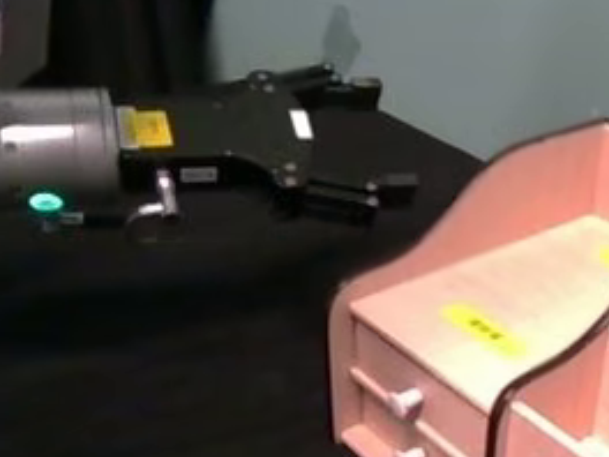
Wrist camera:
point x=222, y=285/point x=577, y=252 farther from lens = point x=222, y=285
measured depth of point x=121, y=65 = 110.9 centimeters
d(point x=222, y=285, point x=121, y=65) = 55.8 centimeters
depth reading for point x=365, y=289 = 43.8 centimeters
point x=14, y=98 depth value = 46.0 centimeters
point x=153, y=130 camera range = 47.7 centimeters
